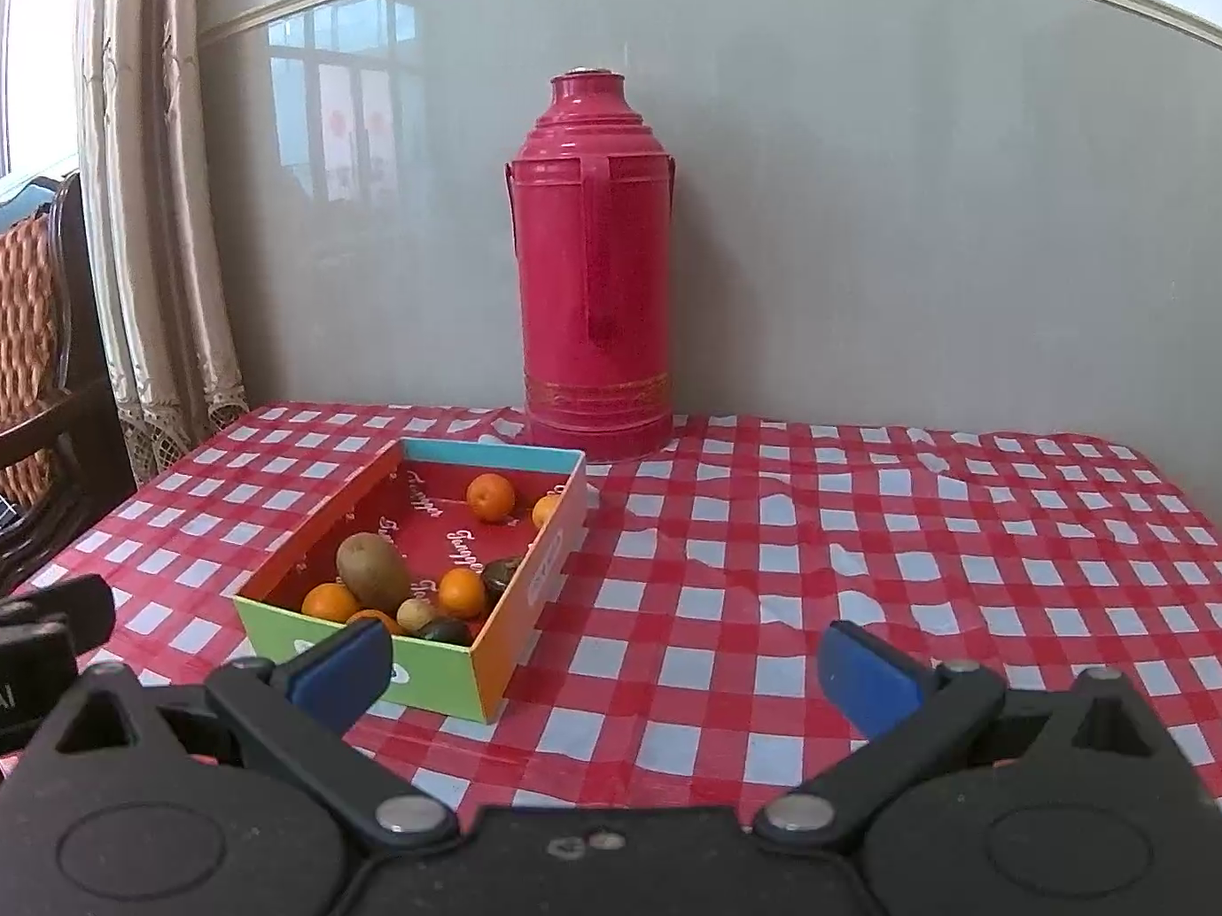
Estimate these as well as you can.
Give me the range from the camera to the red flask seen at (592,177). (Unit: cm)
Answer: 47.5 centimetres
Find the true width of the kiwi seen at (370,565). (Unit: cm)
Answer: 5.5 centimetres
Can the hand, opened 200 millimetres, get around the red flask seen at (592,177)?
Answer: yes
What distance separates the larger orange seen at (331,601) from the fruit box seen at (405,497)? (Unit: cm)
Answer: 18.2 centimetres
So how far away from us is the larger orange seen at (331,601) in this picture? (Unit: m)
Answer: 0.385 metres
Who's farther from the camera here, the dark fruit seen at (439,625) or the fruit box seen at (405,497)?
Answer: the fruit box
